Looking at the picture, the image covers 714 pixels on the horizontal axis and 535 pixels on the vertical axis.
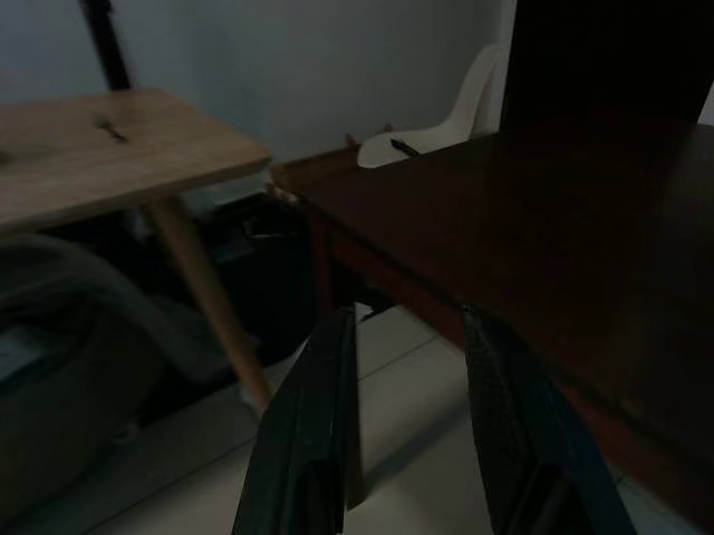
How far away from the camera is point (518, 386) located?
3.04 inches

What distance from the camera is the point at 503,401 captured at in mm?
77

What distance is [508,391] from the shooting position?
0.251 feet

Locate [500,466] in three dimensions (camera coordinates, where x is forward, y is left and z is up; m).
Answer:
(0.077, -0.025, -0.036)

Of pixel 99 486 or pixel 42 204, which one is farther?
pixel 99 486

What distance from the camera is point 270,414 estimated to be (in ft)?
0.245

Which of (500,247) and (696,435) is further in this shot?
(500,247)

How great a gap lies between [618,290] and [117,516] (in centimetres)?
95.9

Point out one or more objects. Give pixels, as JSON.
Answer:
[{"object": "dark wooden table", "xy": [536, 223]}]

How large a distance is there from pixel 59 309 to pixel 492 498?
0.947 metres

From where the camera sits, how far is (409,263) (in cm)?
38.5

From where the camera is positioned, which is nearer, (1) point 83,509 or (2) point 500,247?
(2) point 500,247

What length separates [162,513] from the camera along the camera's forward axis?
0.859 m

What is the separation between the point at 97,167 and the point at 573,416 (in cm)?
61.6

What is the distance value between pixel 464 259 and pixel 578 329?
108 mm

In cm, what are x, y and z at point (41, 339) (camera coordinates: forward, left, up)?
(77.7, 54.7, -14.0)

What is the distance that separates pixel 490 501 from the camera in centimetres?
8.4

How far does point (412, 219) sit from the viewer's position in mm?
447
